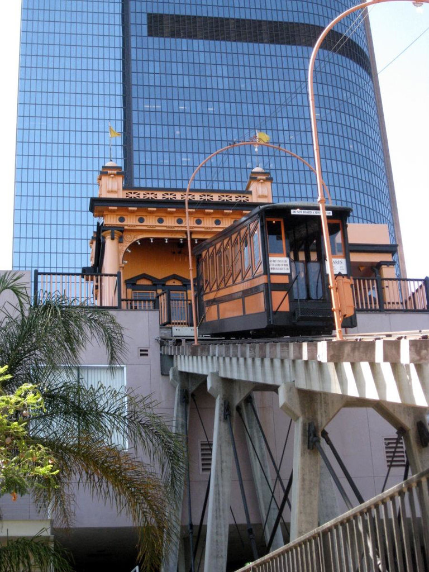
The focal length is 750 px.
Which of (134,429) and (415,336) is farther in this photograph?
(134,429)

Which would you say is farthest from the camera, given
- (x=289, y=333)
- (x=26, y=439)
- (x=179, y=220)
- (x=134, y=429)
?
(x=179, y=220)

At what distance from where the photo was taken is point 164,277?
28141 millimetres

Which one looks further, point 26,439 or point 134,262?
point 134,262

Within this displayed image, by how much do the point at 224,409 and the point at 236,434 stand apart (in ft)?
16.3

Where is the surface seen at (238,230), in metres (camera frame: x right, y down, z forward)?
(0.54, -1.22, 16.61)

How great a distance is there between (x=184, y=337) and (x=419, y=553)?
1374 cm

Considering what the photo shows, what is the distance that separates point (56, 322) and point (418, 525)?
637 cm

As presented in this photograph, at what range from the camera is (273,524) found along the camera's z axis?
17172 mm

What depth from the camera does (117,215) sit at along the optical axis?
1056 inches

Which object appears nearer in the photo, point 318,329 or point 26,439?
point 26,439

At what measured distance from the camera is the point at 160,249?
2842cm

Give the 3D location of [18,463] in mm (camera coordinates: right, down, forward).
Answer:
(-2364, 2135, 8992)

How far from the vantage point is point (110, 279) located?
24266mm

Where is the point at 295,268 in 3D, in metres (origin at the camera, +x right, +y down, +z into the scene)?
(1.66, -0.35, 15.34)

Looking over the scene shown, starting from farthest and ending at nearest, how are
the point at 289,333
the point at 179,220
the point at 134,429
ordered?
the point at 179,220, the point at 289,333, the point at 134,429

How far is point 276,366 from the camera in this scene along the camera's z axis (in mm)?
10688

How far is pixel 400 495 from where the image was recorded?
6.68 m

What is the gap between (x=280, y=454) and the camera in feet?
62.3

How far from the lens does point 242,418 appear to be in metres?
16.5

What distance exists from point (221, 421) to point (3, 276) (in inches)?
203

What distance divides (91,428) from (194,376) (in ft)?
24.4

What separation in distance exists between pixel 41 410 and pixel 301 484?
13.5 feet
